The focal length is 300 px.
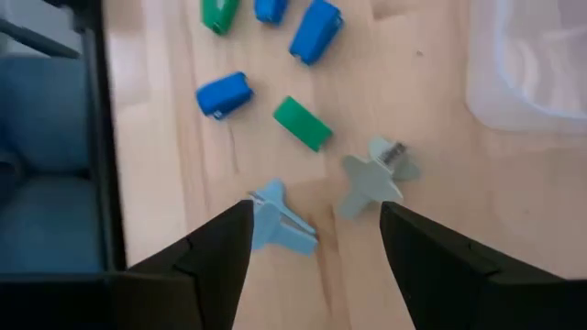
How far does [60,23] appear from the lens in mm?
285

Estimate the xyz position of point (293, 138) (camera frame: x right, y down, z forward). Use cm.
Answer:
(0.0, -1.9, 21.0)

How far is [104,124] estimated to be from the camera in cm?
26.9

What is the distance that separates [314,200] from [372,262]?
55 millimetres

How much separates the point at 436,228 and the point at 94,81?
1.012 feet

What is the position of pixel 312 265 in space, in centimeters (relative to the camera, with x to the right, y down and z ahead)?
(1.3, 6.8, 20.2)

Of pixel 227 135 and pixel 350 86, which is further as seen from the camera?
pixel 227 135

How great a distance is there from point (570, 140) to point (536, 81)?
3.7 centimetres

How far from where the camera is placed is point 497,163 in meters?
0.17

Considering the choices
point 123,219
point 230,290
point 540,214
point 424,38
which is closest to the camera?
point 230,290

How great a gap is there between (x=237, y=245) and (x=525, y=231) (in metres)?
0.17

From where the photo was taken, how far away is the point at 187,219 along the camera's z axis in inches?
9.33

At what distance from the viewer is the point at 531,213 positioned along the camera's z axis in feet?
0.53

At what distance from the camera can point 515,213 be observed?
0.17 m

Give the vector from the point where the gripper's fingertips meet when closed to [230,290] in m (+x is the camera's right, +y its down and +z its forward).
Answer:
(-0.028, 0.015, -0.028)

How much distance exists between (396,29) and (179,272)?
0.627 ft

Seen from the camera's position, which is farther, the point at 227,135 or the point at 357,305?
the point at 227,135

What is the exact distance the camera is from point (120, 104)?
0.868ft

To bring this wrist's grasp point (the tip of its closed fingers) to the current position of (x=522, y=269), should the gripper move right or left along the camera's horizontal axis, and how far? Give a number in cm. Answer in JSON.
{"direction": "right", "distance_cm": 3.6}

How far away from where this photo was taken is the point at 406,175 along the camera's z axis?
0.602 feet

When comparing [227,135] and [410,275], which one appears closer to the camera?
[410,275]

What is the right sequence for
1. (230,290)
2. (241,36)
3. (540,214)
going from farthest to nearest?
(241,36) > (540,214) > (230,290)

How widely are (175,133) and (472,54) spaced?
21.8 cm

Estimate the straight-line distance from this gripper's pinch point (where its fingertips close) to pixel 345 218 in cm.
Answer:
9.1

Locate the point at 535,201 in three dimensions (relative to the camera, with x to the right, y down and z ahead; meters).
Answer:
(0.133, 0.020, 0.162)

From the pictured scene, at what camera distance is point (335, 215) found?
7.79 inches

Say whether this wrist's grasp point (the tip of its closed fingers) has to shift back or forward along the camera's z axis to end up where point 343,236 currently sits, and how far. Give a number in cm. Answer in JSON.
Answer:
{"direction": "forward", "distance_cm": 8.6}
